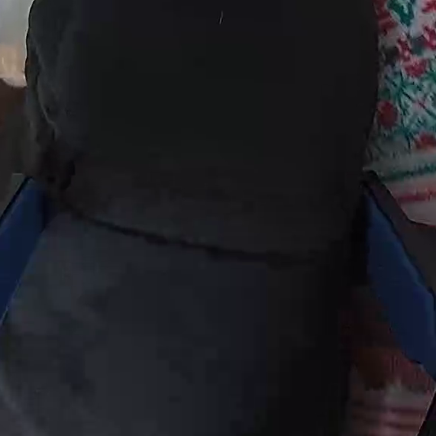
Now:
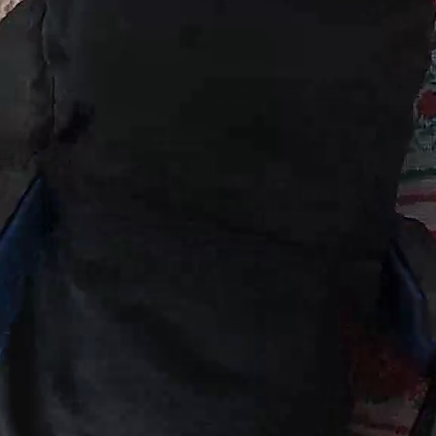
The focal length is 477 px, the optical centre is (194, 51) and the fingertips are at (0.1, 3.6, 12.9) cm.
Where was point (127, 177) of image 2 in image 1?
[116, 201]
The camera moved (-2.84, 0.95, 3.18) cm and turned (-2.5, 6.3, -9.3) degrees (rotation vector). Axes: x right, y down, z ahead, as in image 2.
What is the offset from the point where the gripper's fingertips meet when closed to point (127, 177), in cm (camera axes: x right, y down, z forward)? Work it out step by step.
In image 1: (116, 201)
Lens distortion: small
Corrected for the turn = (116, 201) rotated by (2.5, -6.3, 9.3) degrees = (40, 163)
Parallax in x = 40 - 127 = -87 px
Pixels from centre = 40 - 194 = -154 px
Depth = (focal length * move right - pixels from centre * move ahead) / parallax = (477 * (-2.84) - (-154) * 3.18) / (-87) = (-1354.68 - (-489.72)) / (-87) = -864.96 / (-87) = 9.9 cm
Right of the camera = (x - centre x) * depth / focal length = (127 - 194) * 9.9 / 477 = -1.4 cm
Down from the camera = (y - centre y) * depth / focal length = (177 - 51) * 9.9 / 477 = 2.6 cm
From the fingertips = (right, down, depth) - fingertips = (-1.4, 2.6, 9.9) - (0.1, 3.6, 12.9) = (-1.5, -1.0, -3.0) cm
Between the fingers? maybe
